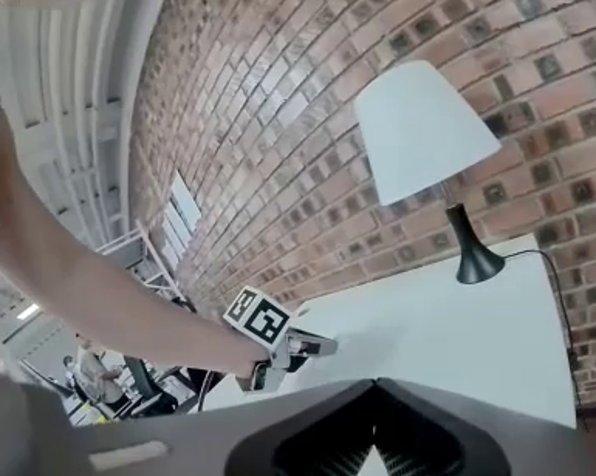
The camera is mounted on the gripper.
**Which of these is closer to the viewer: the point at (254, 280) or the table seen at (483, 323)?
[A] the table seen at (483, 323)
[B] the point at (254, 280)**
A

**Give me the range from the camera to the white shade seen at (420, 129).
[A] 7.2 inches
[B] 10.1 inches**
B

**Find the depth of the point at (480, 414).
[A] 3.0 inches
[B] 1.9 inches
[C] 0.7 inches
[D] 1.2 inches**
B

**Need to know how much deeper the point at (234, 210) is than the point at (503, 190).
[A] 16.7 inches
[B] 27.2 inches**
B

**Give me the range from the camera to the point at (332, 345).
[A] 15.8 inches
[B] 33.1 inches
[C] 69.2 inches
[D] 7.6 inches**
A

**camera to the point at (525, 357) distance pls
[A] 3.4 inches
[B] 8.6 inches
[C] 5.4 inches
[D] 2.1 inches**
C

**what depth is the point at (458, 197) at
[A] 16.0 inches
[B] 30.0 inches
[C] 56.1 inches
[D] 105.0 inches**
A

